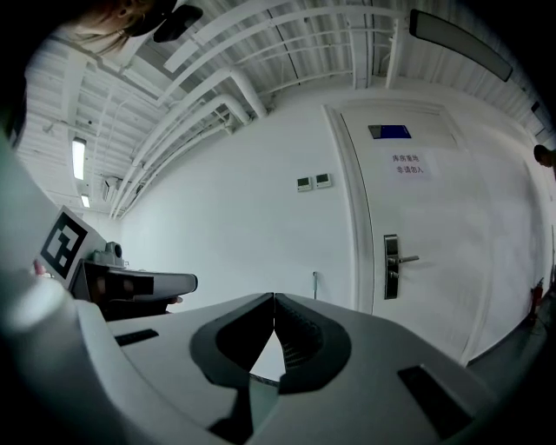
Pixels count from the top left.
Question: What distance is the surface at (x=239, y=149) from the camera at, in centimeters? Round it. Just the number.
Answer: 101

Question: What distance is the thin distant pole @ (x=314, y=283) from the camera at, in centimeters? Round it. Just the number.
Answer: 67

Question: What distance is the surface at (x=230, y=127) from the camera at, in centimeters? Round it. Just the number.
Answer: 102

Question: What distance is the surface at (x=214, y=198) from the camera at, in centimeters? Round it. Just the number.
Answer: 105

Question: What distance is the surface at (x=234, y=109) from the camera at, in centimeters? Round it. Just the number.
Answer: 87

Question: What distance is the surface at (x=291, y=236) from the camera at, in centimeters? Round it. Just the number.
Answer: 76

